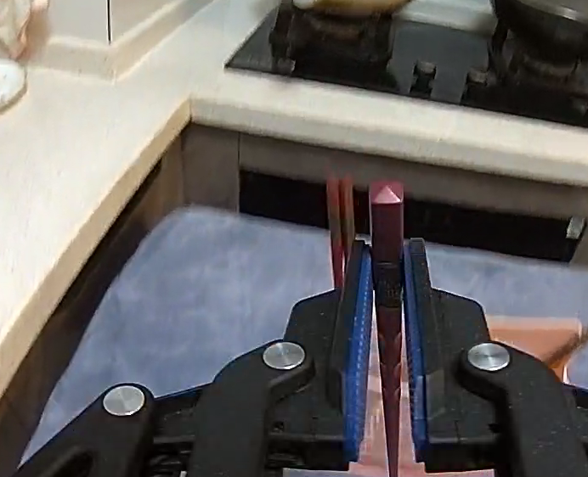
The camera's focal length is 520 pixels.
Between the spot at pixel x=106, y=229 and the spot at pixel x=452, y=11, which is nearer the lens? spot at pixel x=106, y=229
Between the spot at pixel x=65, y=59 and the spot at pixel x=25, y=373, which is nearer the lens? spot at pixel x=25, y=373
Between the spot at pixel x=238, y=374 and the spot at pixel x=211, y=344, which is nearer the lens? spot at pixel x=238, y=374
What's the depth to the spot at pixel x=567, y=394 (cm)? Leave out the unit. 6.9
